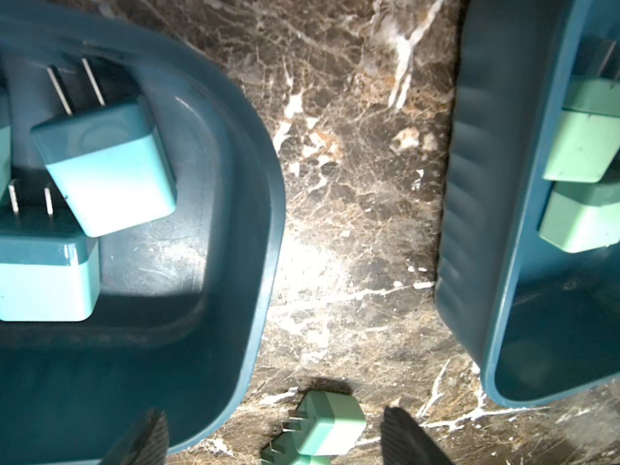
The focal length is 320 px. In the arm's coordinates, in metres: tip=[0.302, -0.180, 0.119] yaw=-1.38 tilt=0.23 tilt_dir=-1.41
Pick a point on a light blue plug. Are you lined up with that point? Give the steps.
Light blue plug: at (102, 153)
Spot straight below the gripper: (250, 337)
Offset right in the image ≈ -0.047 m
Offset up in the image ≈ 0.062 m
Image right, in the arm's axes = (cos(yaw), sin(yaw)) = (cos(-1.38), sin(-1.38)) = (0.190, -0.982)
Image up, in the arm's axes = (-sin(yaw), cos(yaw)) = (0.982, 0.190)
Move = offset right × image right + offset up × image up = -0.047 × (0.190, -0.982) + 0.062 × (0.982, 0.190) = (0.052, 0.058) m
Goal = tip + move = (0.302, -0.180) + (0.052, 0.058) = (0.354, -0.122) m
Length of the move = √(0.052² + 0.058²) = 0.078 m
Lined up (within 0.02 m)? 0.078 ≥ 0.02, so no
